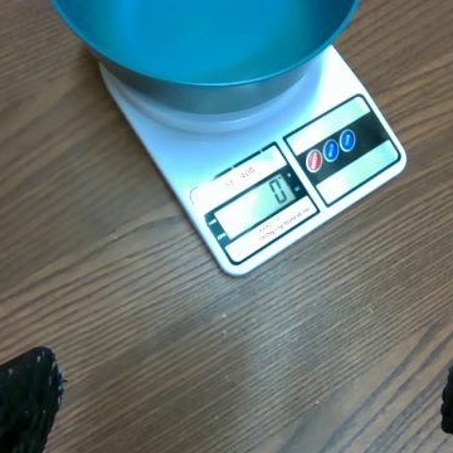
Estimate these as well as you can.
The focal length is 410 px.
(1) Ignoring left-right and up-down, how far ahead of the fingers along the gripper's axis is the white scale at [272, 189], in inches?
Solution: 7.0 inches.
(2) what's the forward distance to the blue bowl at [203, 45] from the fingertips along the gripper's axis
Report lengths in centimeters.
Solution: 21.7 centimeters.
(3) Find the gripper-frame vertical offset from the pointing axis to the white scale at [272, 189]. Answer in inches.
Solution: Down 0.9 inches.
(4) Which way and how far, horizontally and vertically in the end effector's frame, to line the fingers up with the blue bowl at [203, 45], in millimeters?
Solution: Left 37 millimeters, up 62 millimeters.
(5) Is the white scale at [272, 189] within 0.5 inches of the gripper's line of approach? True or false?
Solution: False.
